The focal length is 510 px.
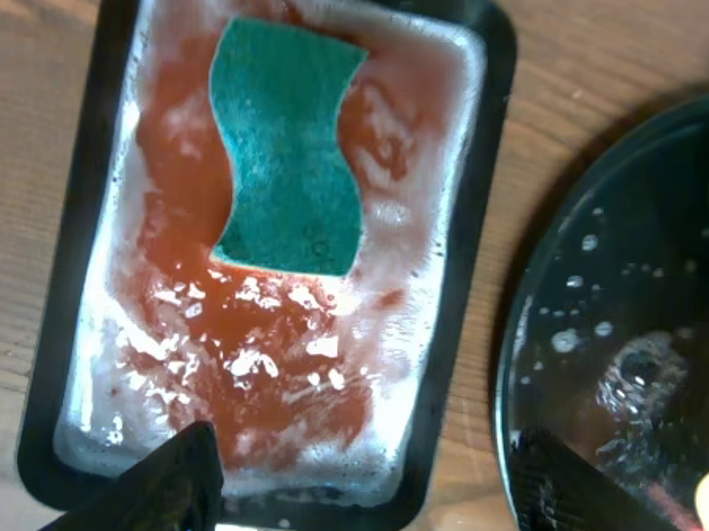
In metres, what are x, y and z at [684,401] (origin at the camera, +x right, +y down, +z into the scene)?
(0.209, 0.086, 0.314)

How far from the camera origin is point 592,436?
304mm

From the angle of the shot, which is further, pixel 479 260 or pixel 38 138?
pixel 479 260

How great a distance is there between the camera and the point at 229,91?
255mm

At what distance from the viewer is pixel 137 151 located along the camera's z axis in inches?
9.82

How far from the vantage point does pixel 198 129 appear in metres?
0.254

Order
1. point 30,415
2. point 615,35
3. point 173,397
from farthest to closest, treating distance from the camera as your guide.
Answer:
point 615,35
point 173,397
point 30,415

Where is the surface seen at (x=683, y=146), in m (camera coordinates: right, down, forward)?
(0.199, -0.072, 0.303)

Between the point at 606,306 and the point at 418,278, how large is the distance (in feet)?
0.392

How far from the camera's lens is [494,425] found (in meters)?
0.292

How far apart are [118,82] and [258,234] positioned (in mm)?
96

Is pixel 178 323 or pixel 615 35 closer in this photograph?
pixel 178 323

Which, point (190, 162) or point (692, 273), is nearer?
point (190, 162)

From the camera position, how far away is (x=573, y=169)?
299 millimetres

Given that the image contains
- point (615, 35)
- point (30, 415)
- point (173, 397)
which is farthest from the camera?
point (615, 35)

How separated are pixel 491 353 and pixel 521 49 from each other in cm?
17.6

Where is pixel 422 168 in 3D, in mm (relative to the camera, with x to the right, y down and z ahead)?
(37, -53, 276)

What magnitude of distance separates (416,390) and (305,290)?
3.28 inches

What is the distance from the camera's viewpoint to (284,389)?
0.271 m

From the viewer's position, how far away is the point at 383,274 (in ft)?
0.905

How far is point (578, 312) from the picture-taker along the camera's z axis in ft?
0.976

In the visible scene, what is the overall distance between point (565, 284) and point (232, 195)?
194 millimetres

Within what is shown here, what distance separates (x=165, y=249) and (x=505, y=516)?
0.823ft
